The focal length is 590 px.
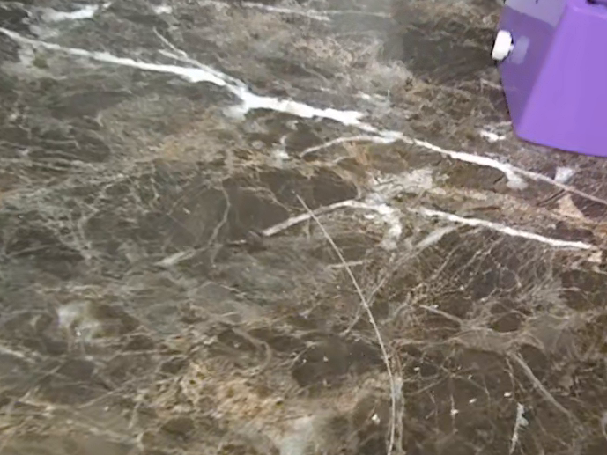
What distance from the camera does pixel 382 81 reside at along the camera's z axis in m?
0.329

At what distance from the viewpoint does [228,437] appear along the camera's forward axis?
19.4 cm

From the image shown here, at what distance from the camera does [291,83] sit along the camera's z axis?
0.321 m

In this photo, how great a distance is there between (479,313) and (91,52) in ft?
0.713

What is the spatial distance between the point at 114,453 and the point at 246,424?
0.037 m

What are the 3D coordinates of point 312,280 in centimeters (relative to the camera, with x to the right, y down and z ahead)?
(0.5, 2.0, 23.7)

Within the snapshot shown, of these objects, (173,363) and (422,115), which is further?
(422,115)

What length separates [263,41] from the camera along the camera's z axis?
13.50 inches

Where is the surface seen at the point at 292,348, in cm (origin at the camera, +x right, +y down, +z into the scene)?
(-0.3, 4.1, 21.6)

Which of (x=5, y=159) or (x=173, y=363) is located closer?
(x=173, y=363)

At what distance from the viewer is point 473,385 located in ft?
0.675

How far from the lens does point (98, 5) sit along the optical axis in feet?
1.154

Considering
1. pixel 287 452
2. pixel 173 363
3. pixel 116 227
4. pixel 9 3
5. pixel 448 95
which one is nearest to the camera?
pixel 287 452

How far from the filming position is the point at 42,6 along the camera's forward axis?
347mm

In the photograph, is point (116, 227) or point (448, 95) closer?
point (116, 227)

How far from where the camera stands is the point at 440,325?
8.80 inches

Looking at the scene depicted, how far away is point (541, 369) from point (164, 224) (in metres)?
0.155

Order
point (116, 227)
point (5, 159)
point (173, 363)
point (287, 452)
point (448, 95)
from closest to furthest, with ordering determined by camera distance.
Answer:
point (287, 452), point (173, 363), point (116, 227), point (5, 159), point (448, 95)

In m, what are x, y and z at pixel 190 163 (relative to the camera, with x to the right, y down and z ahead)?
(-0.044, -0.024, 0.277)

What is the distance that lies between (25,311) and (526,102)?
0.229 m

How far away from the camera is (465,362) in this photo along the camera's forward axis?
0.212 m

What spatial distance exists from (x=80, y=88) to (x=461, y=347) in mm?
201

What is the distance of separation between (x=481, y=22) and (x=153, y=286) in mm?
262
